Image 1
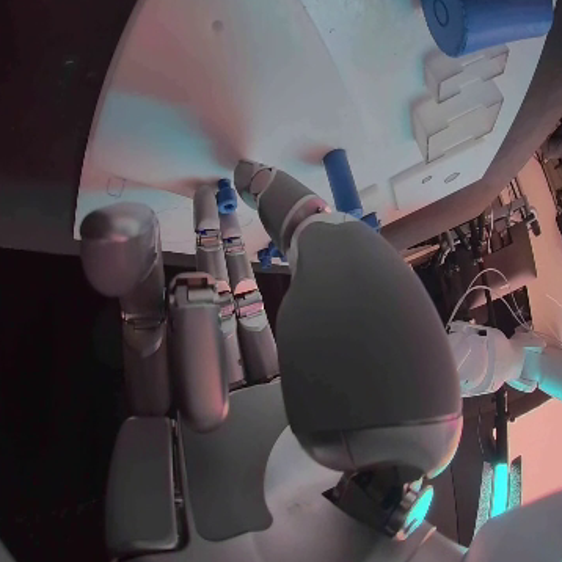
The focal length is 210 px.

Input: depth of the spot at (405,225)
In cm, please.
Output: 39.5
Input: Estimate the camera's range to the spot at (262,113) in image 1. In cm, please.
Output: 9.9
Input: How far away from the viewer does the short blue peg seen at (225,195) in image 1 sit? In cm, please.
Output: 12.0
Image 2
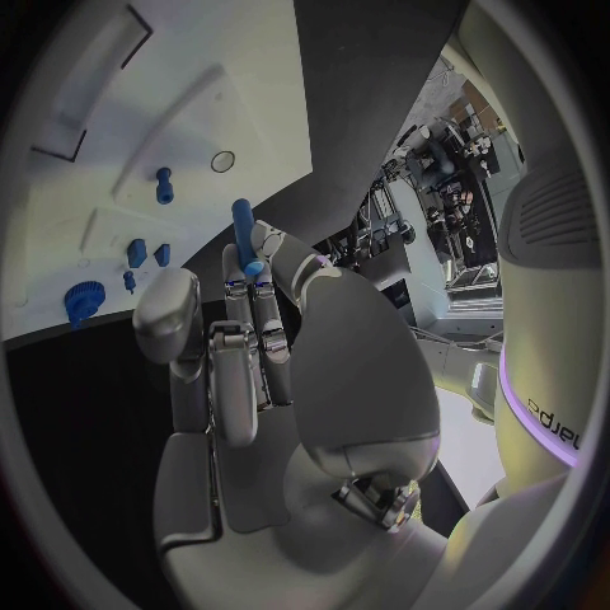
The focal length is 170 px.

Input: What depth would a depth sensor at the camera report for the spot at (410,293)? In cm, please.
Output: 272.7
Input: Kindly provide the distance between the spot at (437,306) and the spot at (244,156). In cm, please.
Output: 370.3
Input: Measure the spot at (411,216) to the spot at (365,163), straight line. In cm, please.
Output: 308.4
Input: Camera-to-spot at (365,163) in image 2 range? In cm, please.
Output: 24.8
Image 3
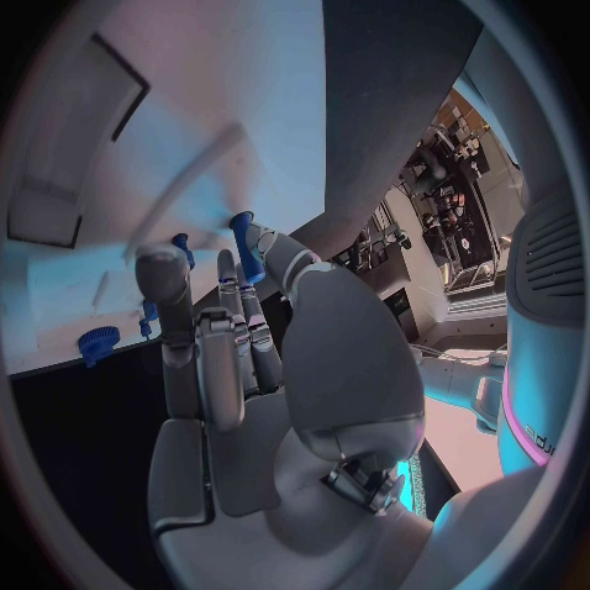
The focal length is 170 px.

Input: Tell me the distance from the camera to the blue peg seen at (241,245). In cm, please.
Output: 11.6
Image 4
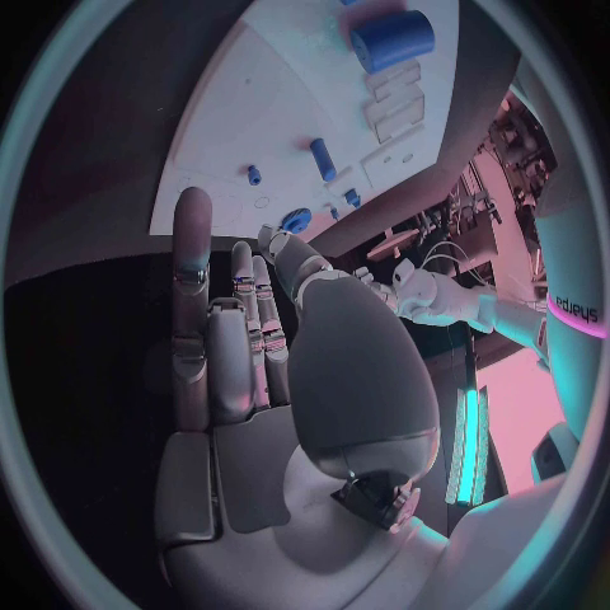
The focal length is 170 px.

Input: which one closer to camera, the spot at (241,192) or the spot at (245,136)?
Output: spot at (245,136)
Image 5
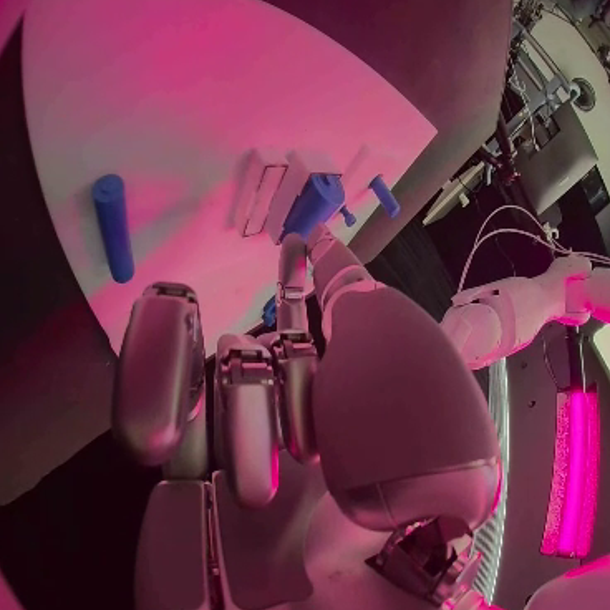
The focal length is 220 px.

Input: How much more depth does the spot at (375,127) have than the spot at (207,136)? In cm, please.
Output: 7.3
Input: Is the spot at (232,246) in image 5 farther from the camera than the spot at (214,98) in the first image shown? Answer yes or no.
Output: Yes
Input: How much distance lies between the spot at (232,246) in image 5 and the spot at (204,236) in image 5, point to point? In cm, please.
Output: 3.6
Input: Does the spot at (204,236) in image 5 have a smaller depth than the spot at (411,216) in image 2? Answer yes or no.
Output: Yes
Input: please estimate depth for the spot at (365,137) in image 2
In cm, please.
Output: 18.0
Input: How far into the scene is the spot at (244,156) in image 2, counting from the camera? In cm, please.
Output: 13.1
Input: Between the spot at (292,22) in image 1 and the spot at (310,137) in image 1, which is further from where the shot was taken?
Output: spot at (310,137) in image 1
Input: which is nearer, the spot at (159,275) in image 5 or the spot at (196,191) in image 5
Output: spot at (196,191) in image 5
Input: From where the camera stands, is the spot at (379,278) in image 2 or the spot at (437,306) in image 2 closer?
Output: spot at (379,278) in image 2
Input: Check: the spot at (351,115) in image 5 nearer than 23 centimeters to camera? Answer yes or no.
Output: Yes
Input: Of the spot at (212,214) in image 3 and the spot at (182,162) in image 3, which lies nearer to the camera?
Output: spot at (182,162) in image 3
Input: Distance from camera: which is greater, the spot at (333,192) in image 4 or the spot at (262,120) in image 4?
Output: spot at (333,192) in image 4
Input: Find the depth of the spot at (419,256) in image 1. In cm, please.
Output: 154.2
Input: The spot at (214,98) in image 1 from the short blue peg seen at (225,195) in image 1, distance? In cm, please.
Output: 4.7
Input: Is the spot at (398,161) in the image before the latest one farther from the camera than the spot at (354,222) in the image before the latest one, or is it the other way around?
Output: spot at (354,222) in the image before the latest one
